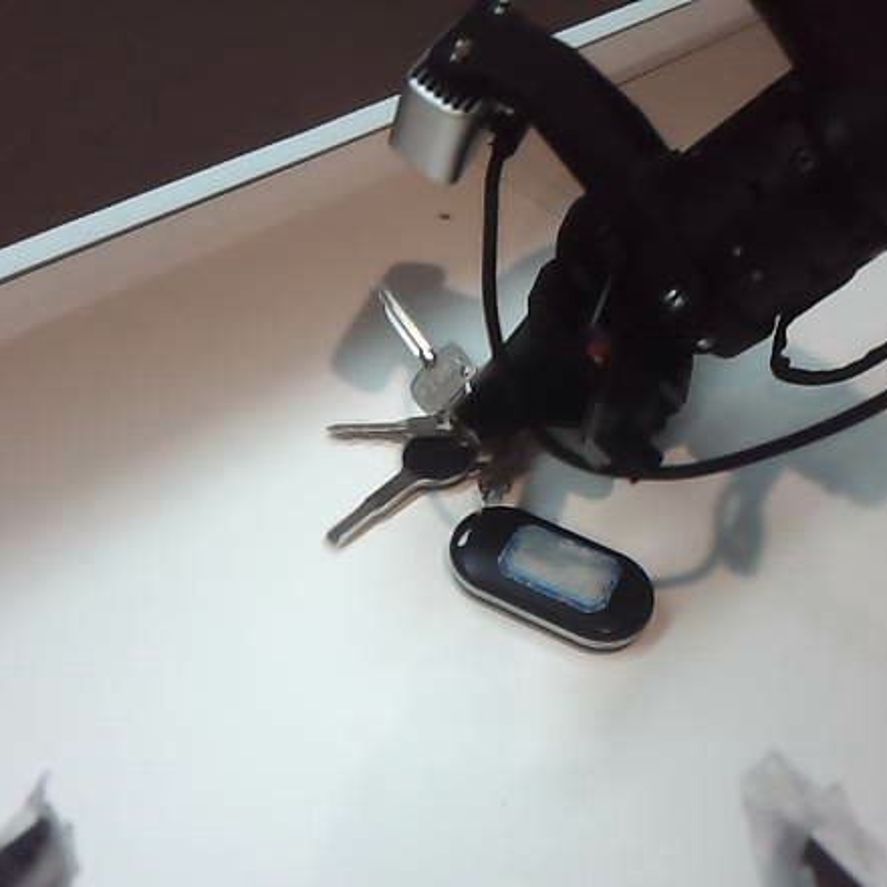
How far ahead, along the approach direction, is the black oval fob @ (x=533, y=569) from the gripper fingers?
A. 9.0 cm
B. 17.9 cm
B
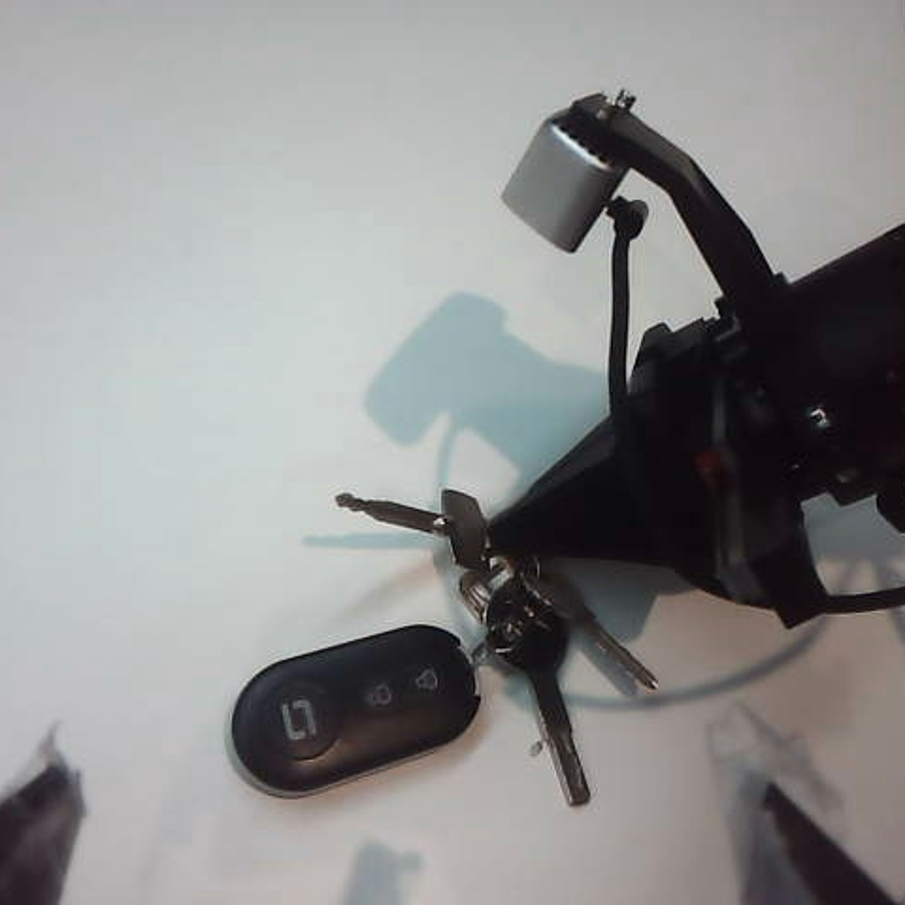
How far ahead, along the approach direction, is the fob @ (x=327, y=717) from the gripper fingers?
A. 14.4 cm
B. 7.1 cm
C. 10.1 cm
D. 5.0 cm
C
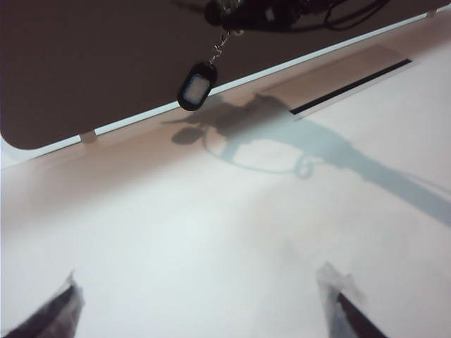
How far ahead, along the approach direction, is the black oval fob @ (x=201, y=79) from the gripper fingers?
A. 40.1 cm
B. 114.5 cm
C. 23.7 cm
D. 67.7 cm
A
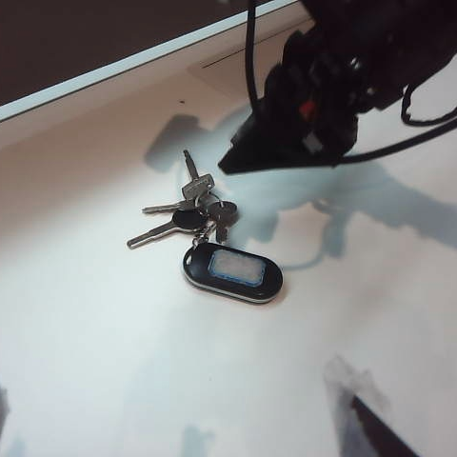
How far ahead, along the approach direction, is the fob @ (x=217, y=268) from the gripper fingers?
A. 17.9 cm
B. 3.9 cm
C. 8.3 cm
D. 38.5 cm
A
